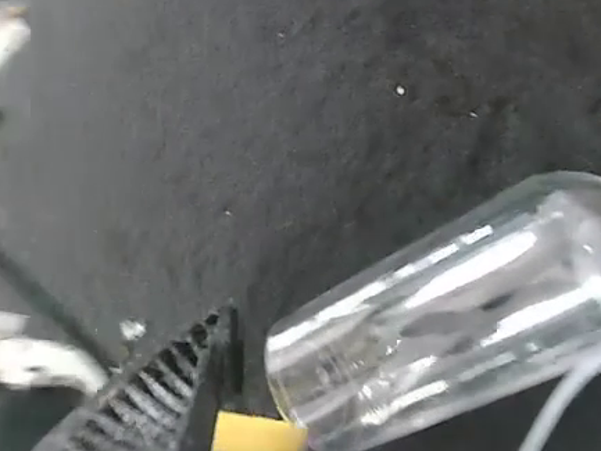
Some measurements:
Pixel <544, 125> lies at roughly one hundred seventy-four millimetres from the camera.
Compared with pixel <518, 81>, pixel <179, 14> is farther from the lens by one hundred six millimetres.
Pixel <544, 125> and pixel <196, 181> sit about one hundred forty millimetres from each other.
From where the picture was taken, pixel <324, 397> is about one hundred sixty-nine millimetres away.
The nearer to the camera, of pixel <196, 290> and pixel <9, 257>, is pixel <196, 290>.
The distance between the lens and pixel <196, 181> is two hundred sixty-one millimetres.
